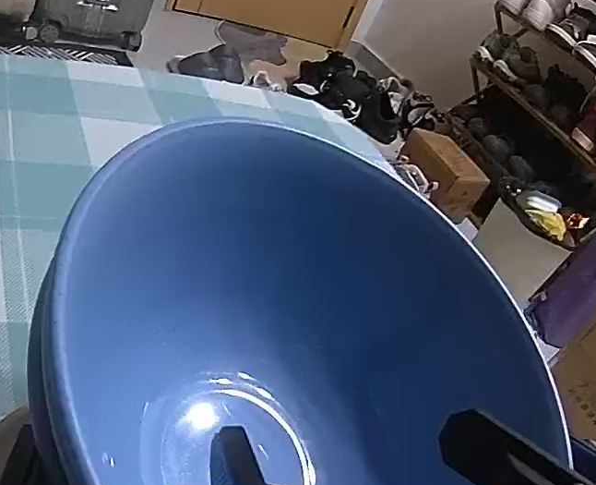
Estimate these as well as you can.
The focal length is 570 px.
Please tell me the depth of the spot at pixel <54, 28> as seen from the camera.
Answer: Somewhere near 1.791 m.
For this image, determine the depth of the spot at pixel <170, 6>.
Answer: It's 2.598 m away.
need distance the spot at pixel <464, 175> to the spot at pixel <18, 297>
Answer: Roughly 1.819 m in a straight line.
camera to the spot at pixel <251, 219> distance pls
Answer: It's 0.206 m away.
Looking at this photo, is the spot at pixel <26, 174> or the spot at pixel <230, 131> farther from where the picture was taken?
Answer: The spot at pixel <26, 174> sits farther back.
Which one is closer up, the spot at pixel <18, 297> or the spot at pixel <464, 175>?
Answer: the spot at pixel <18, 297>
